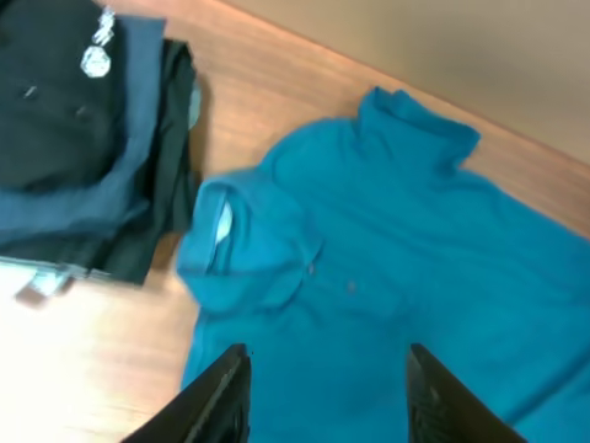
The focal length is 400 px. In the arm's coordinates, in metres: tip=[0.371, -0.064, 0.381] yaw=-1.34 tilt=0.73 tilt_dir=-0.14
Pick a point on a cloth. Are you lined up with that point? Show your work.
Cloth: at (359, 252)
Spot straight below the gripper: (224, 319)
Gap right in the picture: about 0.168 m
Gap up in the picture: about 0.087 m
Picture right, in the arm's axes = (cos(yaw), sin(yaw)) = (cos(-1.34), sin(-1.34)) = (0.229, -0.973)
Picture up, in the arm's axes = (-sin(yaw), cos(yaw)) = (0.973, 0.229)
Move = gap right * picture right + gap up * picture up = 0.168 * (0.229, -0.973) + 0.087 * (0.973, 0.229) = (0.123, -0.144) m
New position = tip + move = (0.371, -0.064) + (0.123, -0.144) = (0.494, -0.208) m
Distance to move = sqrt(0.123^2 + (-0.144)^2) = 0.189 m
Lined up (within 0.02 m)? 0.189 >= 0.02, so no
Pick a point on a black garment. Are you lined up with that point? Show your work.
Black garment: at (28, 115)
Spot straight below the gripper: (224, 319)
Gap right in the picture: about -0.178 m
Gap up in the picture: about 0.168 m
Picture right, in the arm's axes = (cos(yaw), sin(yaw)) = (cos(-1.34), sin(-1.34)) = (0.229, -0.973)
Picture up, in the arm's axes = (-sin(yaw), cos(yaw)) = (0.973, 0.229)
Move = gap right * picture right + gap up * picture up = -0.178 * (0.229, -0.973) + 0.168 * (0.973, 0.229) = (0.123, 0.212) m
New position = tip + move = (0.371, -0.064) + (0.123, 0.212) = (0.494, 0.148) m
Distance to move = sqrt(0.123^2 + 0.212^2) = 0.245 m
Lined up (within 0.02 m)? 0.245 >= 0.02, so no
